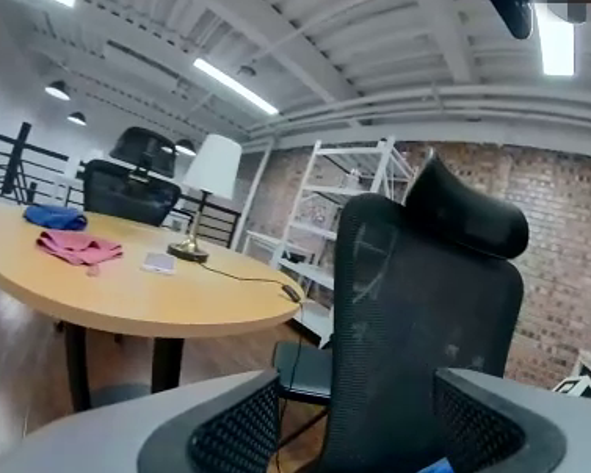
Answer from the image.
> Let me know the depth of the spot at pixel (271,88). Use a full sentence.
The camera sees the spot at pixel (271,88) at a depth of 340 centimetres.
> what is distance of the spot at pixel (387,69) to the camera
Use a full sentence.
Seen from the camera, the spot at pixel (387,69) lies at a depth of 218 centimetres.
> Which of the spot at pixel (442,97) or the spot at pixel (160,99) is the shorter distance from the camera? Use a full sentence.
In the depth comparison of the spot at pixel (442,97) and the spot at pixel (160,99), the closer one is the spot at pixel (442,97).
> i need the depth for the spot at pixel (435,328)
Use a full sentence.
In this image, the depth of the spot at pixel (435,328) is roughly 34 centimetres.
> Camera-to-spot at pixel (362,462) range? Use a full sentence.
The image puts the spot at pixel (362,462) at a depth of 27 centimetres.
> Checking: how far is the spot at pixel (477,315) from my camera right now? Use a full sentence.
The camera sees the spot at pixel (477,315) at a depth of 36 centimetres.
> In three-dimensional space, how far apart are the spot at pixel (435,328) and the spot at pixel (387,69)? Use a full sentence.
From the spot at pixel (435,328) to the spot at pixel (387,69) it is 281 centimetres.
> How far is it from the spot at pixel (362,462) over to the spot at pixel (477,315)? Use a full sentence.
The vector from the spot at pixel (362,462) to the spot at pixel (477,315) has a length of 35 centimetres.
